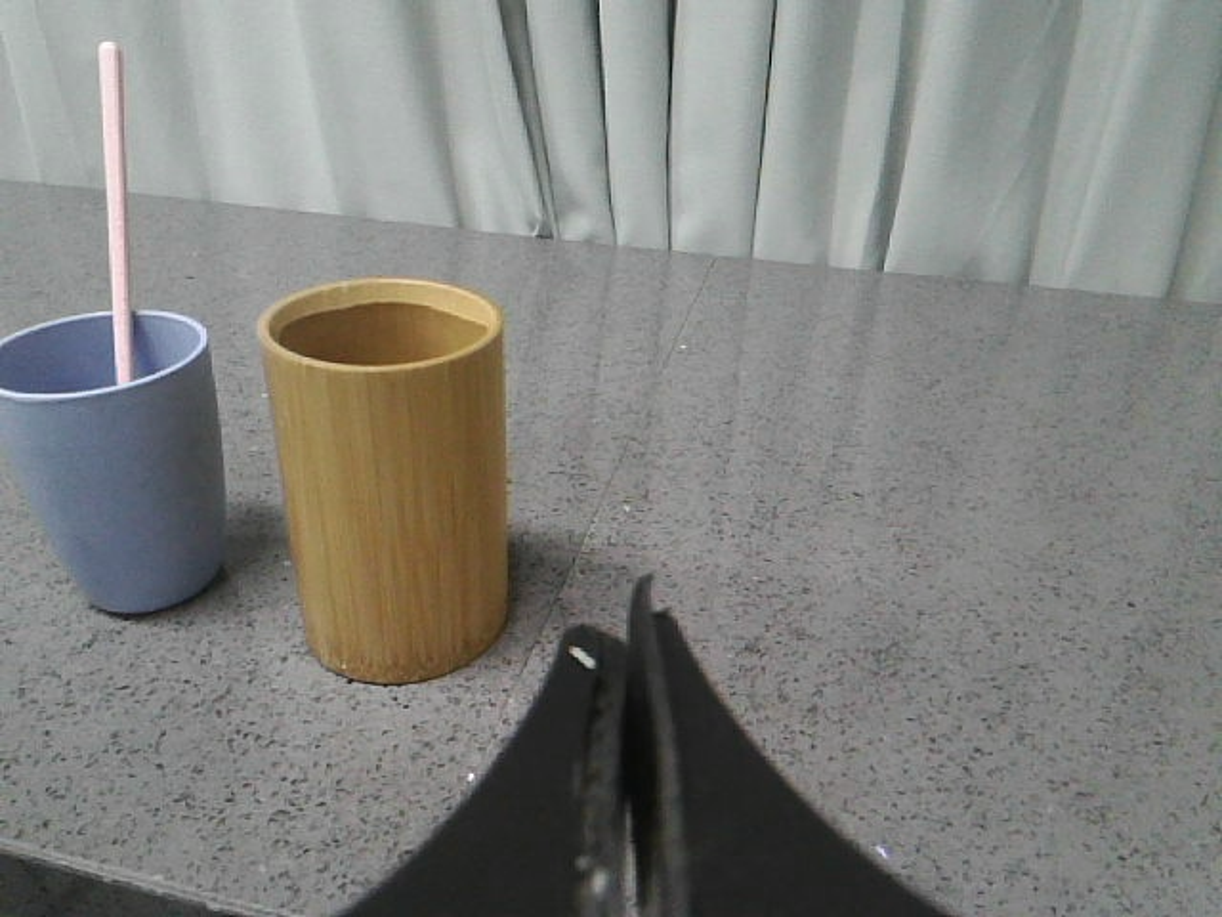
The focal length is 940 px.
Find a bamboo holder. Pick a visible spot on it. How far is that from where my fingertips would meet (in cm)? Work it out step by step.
Where the fingertips would meet: at (629, 694), depth ≈ 11.7 cm
Bamboo holder: at (409, 459), depth ≈ 30.7 cm
Ahead = object depth - fingertip depth = 30.7 - 11.7 = 19.0 cm
Right of the fingertips ≈ -6.7 cm
Down from the fingertips ≈ -2.5 cm
Straight-line distance = √(ahead² + right² + down²) = √(19.0² + (-6.7)² + (-2.5)²) = 20.3 cm
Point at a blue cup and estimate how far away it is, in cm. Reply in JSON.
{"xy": [117, 467], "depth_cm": 33.9}
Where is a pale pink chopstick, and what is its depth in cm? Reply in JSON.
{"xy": [107, 52], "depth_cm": 36.7}
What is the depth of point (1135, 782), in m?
0.32
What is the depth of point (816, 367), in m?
0.61
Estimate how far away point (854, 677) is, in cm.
36.2
